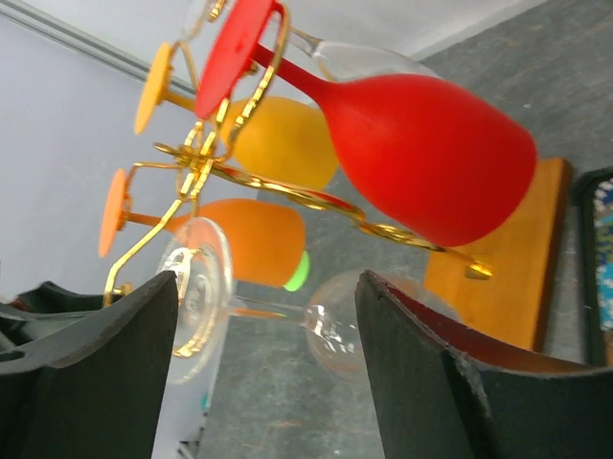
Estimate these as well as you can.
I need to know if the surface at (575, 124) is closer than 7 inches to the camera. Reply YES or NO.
NO.

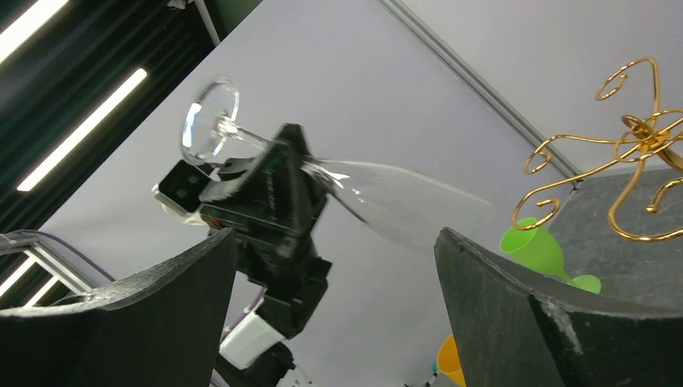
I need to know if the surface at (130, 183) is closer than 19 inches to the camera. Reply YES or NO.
NO.

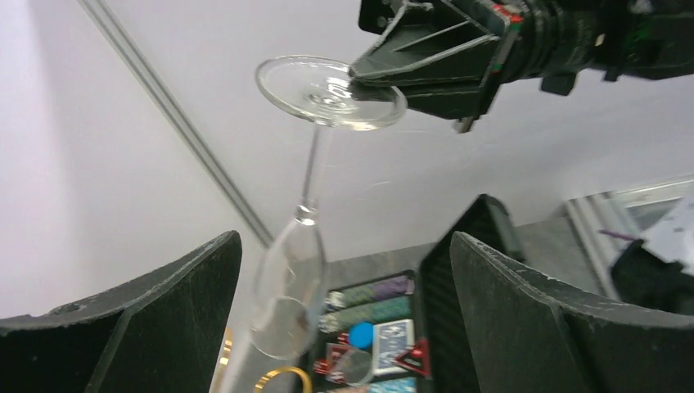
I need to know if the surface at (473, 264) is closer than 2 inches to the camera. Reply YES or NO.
NO.

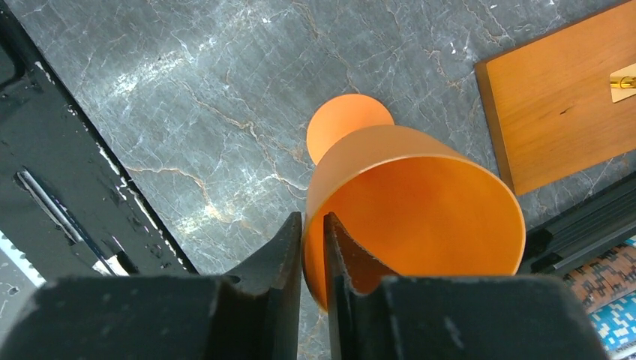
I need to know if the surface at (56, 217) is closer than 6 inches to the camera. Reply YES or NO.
NO.

